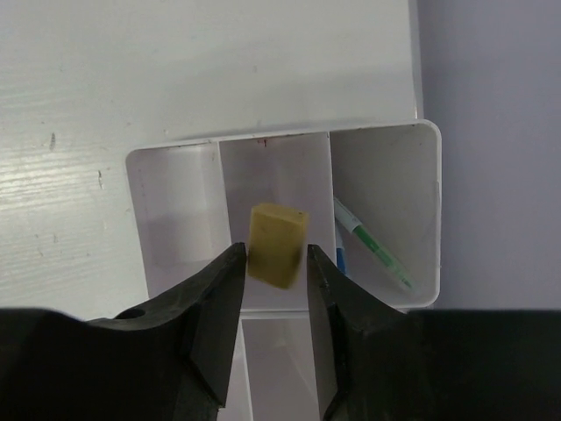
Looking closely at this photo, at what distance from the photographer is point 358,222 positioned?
20.9 cm

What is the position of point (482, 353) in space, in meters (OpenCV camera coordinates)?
(0.018, 0.014, 0.032)

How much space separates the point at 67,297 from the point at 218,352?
0.20 m

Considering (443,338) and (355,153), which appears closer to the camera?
(443,338)

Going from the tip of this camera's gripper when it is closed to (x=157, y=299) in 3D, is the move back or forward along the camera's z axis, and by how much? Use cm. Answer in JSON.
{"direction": "back", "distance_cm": 6.2}

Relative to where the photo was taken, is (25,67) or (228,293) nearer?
(228,293)

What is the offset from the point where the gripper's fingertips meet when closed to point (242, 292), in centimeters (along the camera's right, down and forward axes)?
(-1.4, 1.8, 0.0)

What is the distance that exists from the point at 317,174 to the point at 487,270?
0.24m

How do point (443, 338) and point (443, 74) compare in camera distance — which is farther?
point (443, 74)

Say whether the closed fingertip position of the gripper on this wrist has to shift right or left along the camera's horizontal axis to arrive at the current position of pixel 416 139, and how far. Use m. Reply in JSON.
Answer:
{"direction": "right", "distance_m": 0.069}

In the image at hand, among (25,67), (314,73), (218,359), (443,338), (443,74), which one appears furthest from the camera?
(443,74)

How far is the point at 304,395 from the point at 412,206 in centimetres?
16.1

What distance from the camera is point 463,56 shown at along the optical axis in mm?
300

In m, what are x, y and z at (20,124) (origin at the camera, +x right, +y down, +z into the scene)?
(-0.170, -0.053, 0.216)

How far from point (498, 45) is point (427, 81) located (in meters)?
0.07

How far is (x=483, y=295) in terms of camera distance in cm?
33.6

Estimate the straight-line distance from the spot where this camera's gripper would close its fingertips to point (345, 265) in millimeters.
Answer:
65

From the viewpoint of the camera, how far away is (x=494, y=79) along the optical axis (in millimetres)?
279

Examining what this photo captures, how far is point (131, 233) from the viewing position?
250mm

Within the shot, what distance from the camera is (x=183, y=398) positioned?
0.236 feet

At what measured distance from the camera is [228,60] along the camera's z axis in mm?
250

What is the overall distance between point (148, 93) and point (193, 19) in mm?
60

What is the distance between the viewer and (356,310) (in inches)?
3.10

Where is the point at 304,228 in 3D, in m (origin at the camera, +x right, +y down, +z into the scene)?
(0.007, 0.008, 0.141)

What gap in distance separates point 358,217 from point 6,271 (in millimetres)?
235

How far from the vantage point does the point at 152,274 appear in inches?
9.49

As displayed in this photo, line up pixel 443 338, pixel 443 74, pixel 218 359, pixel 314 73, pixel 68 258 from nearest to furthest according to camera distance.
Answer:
pixel 443 338
pixel 218 359
pixel 68 258
pixel 314 73
pixel 443 74
